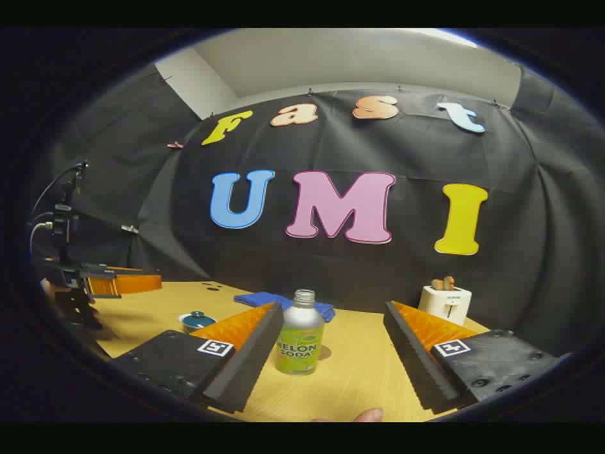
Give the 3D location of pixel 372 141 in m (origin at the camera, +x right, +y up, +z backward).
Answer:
(0.251, 0.379, -0.639)

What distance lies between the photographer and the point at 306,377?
0.766ft

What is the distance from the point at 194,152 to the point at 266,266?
692 mm

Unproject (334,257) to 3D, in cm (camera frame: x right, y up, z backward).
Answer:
(10.9, -12.1, -66.4)

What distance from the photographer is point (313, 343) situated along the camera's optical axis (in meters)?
0.25

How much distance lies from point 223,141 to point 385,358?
1.09 m

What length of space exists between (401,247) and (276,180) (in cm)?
54.5

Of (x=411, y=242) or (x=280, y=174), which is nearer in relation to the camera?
(x=411, y=242)

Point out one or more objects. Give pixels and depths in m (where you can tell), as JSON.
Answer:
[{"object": "bottle", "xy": [301, 332], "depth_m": 0.243}, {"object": "teacup", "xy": [198, 320]}]

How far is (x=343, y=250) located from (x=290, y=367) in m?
0.48

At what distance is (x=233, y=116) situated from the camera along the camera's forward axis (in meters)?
0.77

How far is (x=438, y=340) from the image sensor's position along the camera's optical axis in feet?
0.21

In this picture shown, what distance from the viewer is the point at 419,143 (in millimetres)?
575

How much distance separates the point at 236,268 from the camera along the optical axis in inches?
31.58

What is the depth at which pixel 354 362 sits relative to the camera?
0.948 ft

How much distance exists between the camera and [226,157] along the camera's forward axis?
2.652 feet

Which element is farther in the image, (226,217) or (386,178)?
(226,217)

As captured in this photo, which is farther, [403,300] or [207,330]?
[403,300]
